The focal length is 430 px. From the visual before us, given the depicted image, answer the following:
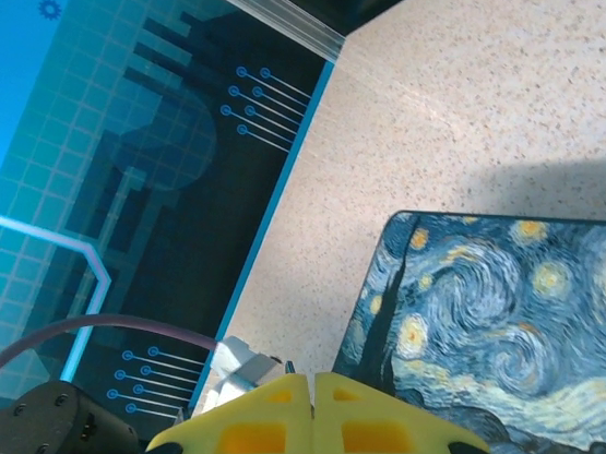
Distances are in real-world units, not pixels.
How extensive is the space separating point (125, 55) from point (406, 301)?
2.162 ft

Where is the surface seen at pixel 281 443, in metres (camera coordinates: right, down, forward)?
(-0.004, 0.035, 0.068)

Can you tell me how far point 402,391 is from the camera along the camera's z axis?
8.17 inches

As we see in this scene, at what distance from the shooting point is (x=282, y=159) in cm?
80.8

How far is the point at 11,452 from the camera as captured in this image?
0.217 metres

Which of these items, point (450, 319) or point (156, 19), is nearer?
point (450, 319)

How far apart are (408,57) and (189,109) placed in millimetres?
396

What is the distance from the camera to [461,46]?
1.357ft

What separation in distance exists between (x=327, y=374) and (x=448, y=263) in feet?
0.467

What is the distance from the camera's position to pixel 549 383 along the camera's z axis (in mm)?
146

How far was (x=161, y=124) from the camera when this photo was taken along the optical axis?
726 millimetres

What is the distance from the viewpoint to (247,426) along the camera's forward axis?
0.234 ft

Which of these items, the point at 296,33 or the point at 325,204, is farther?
the point at 296,33

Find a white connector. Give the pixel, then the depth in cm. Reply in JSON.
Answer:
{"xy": [242, 366], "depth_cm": 23.3}

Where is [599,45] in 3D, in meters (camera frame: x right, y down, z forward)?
(0.191, -0.117, 0.273)

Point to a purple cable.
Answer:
(90, 321)

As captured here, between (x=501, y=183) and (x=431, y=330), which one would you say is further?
(x=501, y=183)

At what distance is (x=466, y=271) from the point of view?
0.199 metres

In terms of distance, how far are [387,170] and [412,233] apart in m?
0.214
